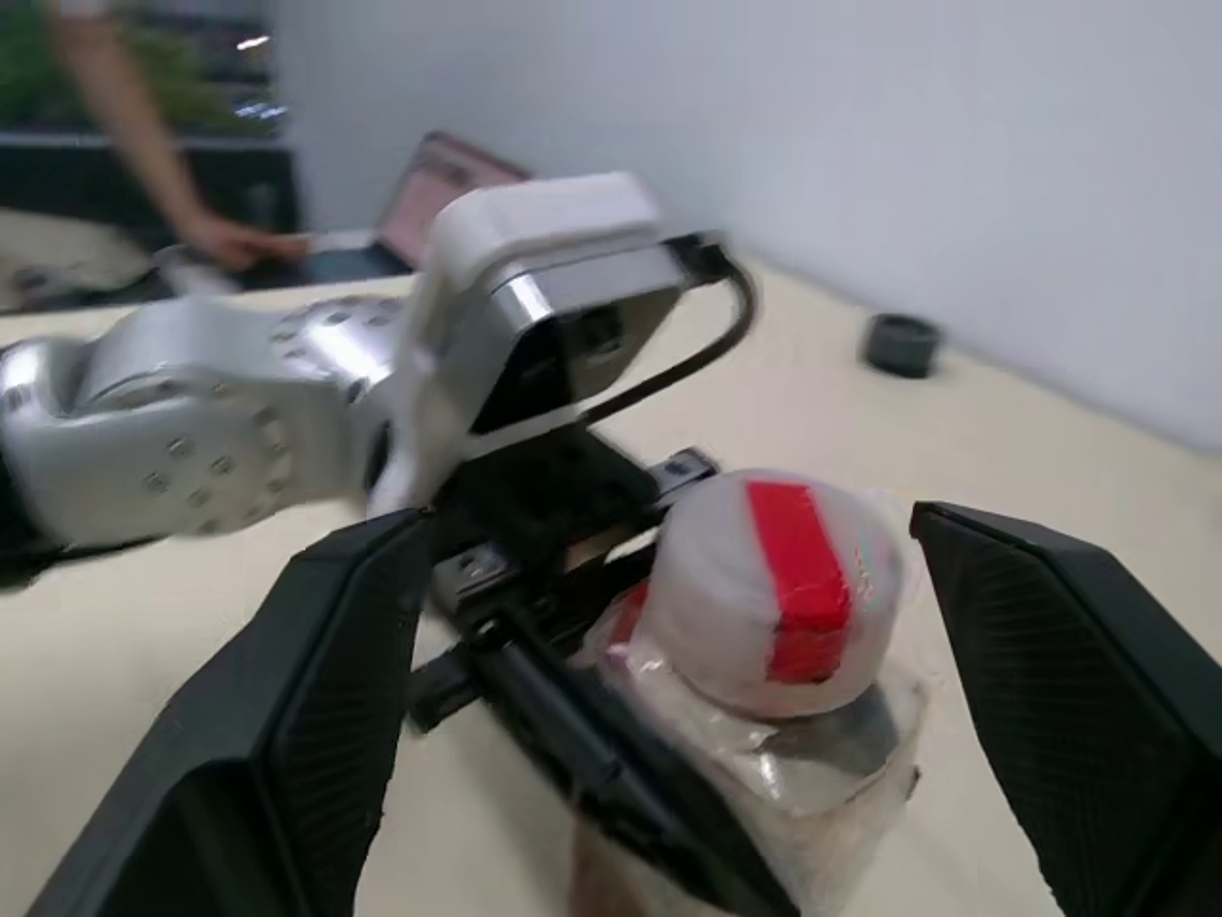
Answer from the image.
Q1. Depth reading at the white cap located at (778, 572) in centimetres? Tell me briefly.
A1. Depth: 11.8 cm.

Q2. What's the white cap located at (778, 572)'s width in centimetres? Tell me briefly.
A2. Best guess: 3.8 cm.

